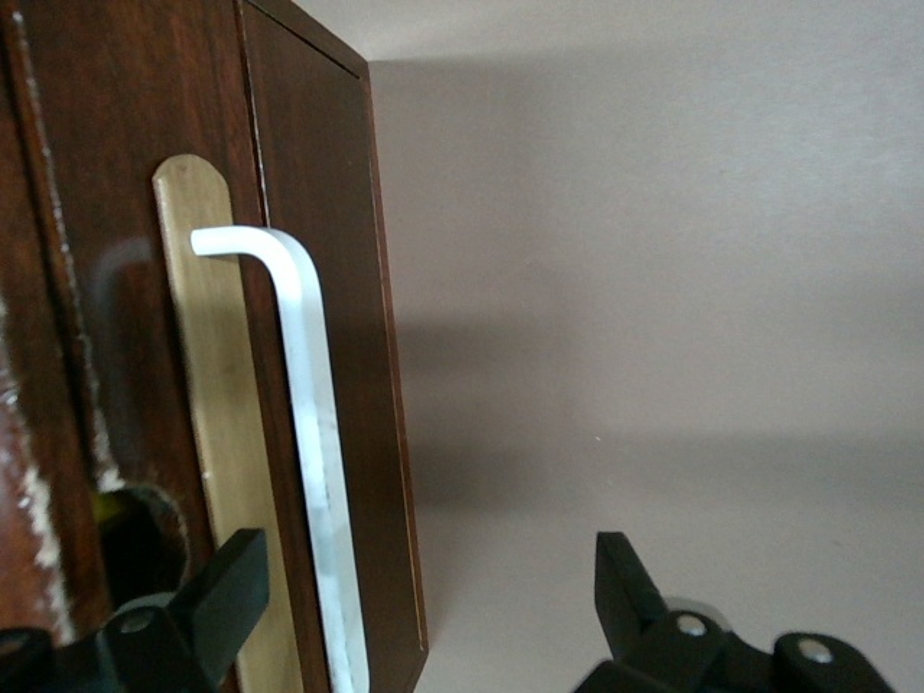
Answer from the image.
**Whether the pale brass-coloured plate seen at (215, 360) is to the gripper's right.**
No

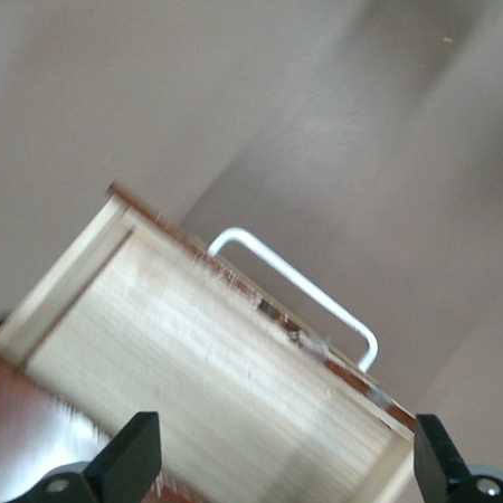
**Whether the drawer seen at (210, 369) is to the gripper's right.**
No

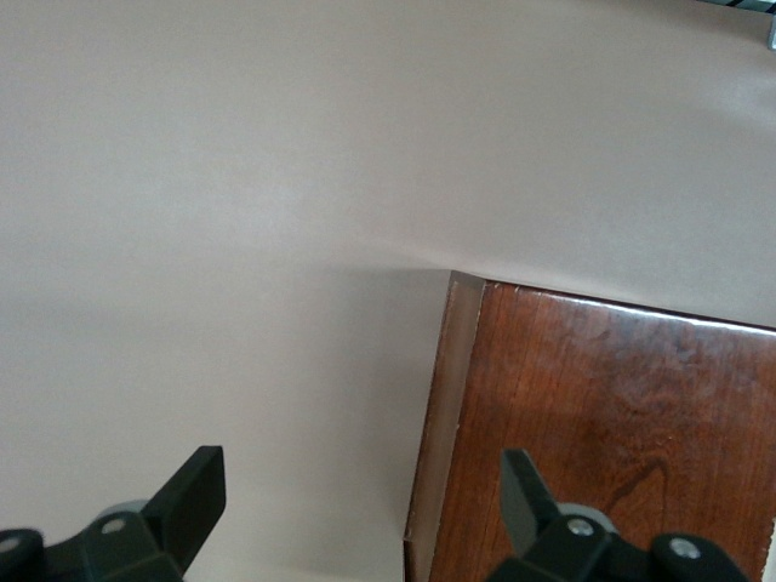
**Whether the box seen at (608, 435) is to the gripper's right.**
Yes

